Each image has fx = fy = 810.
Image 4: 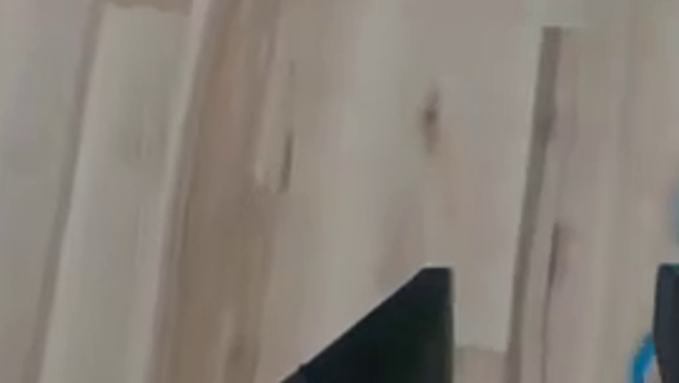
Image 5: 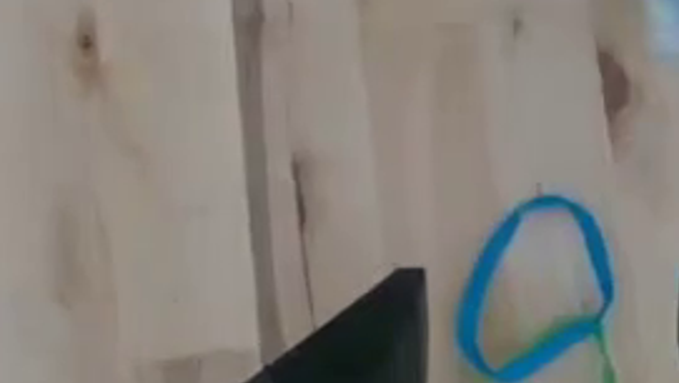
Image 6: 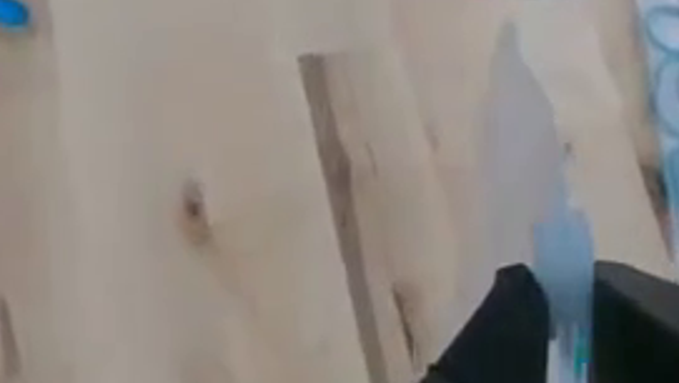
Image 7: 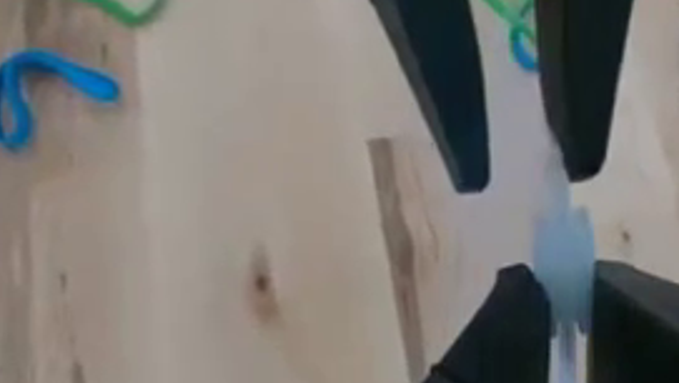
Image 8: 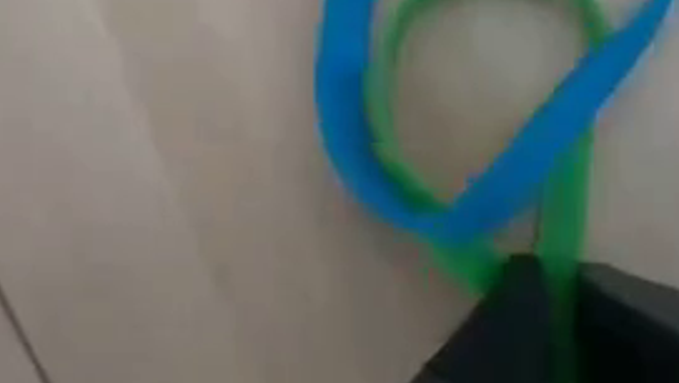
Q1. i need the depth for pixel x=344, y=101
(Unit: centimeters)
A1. 9.8

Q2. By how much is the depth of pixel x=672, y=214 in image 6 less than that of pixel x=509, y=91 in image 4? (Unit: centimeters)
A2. 7.3

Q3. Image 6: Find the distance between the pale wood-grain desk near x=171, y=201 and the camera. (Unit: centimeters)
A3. 32.0

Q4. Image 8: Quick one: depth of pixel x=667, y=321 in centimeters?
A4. 7.4

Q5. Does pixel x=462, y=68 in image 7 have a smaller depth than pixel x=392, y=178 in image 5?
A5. yes

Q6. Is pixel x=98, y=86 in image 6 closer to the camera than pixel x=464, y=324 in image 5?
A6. no

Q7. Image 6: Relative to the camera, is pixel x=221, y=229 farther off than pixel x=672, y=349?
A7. yes

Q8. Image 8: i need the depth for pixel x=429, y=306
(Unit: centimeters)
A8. 10.0

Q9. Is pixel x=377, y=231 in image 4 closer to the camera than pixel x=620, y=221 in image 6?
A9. no

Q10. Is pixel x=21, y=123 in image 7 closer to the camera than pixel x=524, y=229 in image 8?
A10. no

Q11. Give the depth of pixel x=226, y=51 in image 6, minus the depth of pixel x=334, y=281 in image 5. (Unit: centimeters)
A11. 5.1

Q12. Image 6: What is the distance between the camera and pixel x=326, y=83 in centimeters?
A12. 33.5

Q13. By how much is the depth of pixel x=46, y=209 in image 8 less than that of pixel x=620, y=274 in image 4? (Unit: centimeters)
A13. 28.4

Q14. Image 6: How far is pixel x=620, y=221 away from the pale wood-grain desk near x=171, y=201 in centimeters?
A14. 17.8

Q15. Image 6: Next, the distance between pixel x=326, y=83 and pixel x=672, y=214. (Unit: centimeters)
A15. 15.4

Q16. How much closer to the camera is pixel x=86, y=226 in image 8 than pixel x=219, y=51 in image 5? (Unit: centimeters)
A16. 19.5

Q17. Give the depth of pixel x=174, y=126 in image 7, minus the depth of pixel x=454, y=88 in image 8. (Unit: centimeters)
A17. 25.1

